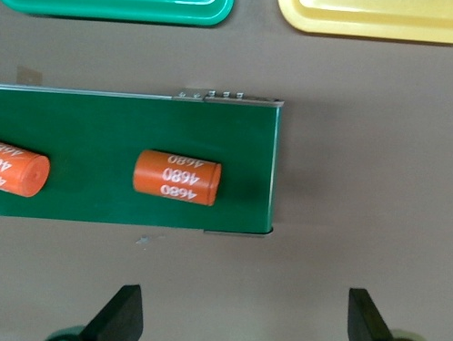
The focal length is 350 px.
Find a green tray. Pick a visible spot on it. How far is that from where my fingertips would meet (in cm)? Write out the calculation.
Where the fingertips would meet: at (248, 296), depth: about 16.4 cm
Green tray: at (92, 134), depth: about 37.5 cm
Forward = object depth - fingertip depth = 37.5 - 16.4 = 21.1 cm
Right of the fingertips: about -18.1 cm
Down from the fingertips: about -9.6 cm
Distance = sqrt(forward^2 + right^2 + down^2) = sqrt(21.1^2 + (-18.1)^2 + (-9.6)^2) = 29.4 cm
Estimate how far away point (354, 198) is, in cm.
47.7
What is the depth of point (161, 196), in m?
0.401
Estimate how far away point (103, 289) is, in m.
0.535
